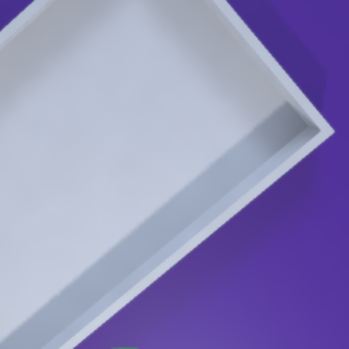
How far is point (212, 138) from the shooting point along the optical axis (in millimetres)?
462

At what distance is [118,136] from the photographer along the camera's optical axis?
45.4cm

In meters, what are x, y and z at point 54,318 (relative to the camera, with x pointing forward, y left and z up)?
(0.473, 0.086, -0.102)

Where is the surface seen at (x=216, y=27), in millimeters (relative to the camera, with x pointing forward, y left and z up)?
(448, -28, 98)

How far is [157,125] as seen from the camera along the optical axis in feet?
1.50

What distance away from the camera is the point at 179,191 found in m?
0.47

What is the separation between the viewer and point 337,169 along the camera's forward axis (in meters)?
0.48

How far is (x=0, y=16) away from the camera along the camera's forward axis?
0.43 meters

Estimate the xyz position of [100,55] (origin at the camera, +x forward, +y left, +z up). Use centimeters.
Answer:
(44.3, 5.0, 8.0)

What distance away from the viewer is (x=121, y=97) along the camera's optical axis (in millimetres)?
450

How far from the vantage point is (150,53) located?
0.45 m

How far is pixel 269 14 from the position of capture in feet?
1.49
